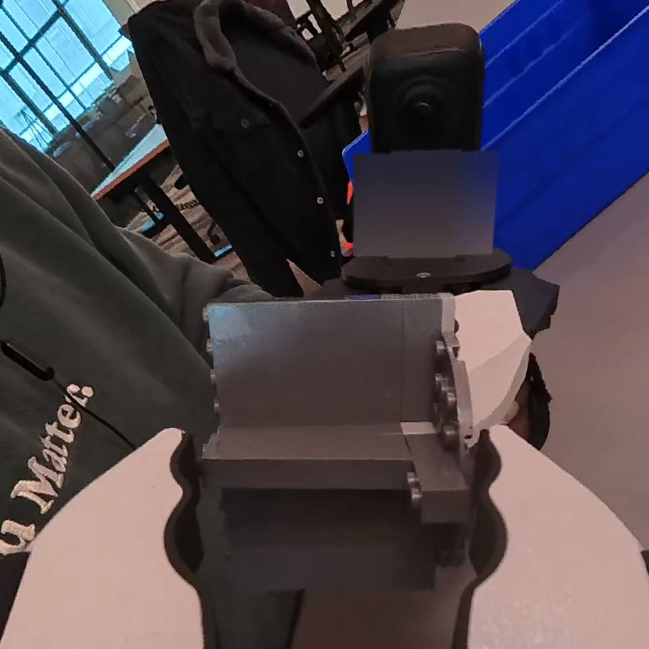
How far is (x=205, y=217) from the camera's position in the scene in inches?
164.28

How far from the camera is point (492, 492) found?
98 millimetres

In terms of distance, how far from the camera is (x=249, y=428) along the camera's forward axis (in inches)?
5.69

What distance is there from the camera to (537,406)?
8.16 inches

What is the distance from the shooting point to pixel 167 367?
357mm

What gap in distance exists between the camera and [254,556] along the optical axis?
139mm

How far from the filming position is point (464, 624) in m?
0.070

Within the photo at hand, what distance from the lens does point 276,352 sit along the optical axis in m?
0.145

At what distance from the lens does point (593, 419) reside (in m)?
0.303
